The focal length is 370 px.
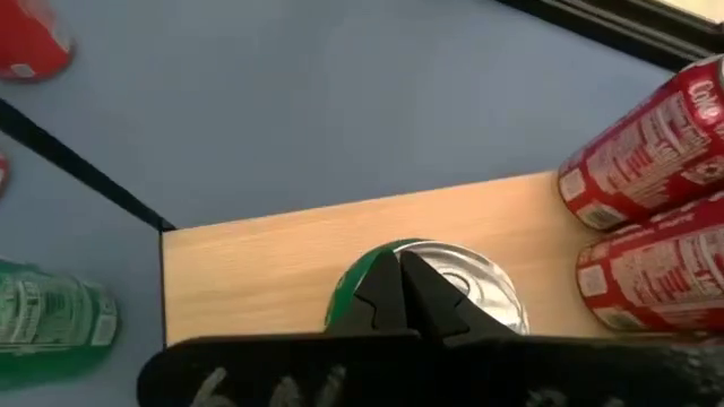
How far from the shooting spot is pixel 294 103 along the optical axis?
0.32 m

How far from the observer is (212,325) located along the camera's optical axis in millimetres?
211

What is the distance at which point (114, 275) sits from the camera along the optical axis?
25.2 cm

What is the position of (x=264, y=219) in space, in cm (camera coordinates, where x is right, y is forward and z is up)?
(-6.6, 23.6, -0.9)

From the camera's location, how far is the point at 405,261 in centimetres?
9.4

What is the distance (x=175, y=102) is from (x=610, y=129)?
1.075ft

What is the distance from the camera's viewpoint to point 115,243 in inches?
10.23

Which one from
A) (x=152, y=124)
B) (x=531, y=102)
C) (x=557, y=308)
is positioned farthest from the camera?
(x=531, y=102)

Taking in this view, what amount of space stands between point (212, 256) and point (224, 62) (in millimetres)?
193

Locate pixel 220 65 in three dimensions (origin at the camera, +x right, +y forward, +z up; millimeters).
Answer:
(-131, 325, 126)

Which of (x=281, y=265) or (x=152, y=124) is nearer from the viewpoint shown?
(x=281, y=265)

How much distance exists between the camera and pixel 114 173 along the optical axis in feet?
0.91

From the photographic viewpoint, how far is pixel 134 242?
0.26 meters

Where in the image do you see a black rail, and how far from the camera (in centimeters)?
(78, 170), 14.3 centimeters

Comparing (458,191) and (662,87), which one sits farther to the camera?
(458,191)

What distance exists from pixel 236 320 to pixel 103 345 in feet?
0.29

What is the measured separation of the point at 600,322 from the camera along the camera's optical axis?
24.1cm

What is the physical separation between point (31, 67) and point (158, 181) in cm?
13.5
